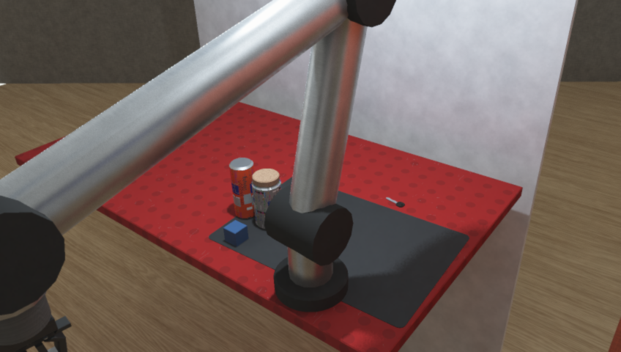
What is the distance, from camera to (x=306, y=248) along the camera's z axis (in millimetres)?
862

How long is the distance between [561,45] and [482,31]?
0.182m

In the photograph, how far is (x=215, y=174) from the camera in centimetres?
137.5

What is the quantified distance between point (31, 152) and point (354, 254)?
1026 millimetres

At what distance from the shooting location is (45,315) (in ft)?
1.868

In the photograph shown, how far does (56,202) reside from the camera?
0.520 meters

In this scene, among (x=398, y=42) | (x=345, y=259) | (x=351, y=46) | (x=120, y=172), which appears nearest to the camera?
(x=120, y=172)

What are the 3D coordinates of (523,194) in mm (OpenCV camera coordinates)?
(557, 49, 1374)

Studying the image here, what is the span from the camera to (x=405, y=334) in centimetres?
89.6

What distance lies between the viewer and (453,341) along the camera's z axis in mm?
1762

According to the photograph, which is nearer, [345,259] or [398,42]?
[345,259]

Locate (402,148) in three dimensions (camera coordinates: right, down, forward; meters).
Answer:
(0.272, -0.081, 1.557)

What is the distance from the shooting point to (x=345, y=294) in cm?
96.5

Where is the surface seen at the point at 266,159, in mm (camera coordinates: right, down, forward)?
(-119, -45, 1438)

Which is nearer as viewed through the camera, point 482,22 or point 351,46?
point 351,46

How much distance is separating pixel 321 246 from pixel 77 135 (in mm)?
440

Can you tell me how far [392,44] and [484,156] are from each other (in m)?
0.390

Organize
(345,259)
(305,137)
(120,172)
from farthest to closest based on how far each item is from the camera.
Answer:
(345,259), (305,137), (120,172)

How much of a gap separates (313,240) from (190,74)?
1.166 feet

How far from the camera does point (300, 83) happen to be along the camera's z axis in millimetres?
1702

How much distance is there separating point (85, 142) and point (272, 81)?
126.9 cm

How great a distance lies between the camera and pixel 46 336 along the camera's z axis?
594 mm

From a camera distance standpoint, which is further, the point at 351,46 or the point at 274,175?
the point at 274,175
